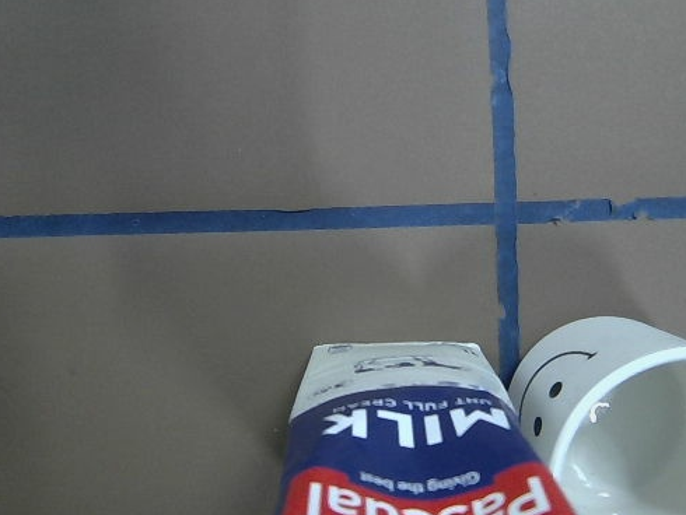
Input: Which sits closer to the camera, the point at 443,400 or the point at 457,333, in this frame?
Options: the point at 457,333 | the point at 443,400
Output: the point at 443,400
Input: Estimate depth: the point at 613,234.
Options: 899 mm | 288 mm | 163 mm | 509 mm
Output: 288 mm
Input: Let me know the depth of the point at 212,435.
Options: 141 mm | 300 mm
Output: 300 mm
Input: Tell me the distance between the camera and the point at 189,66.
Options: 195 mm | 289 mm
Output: 289 mm
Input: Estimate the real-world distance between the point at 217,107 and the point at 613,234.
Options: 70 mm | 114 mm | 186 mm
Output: 186 mm
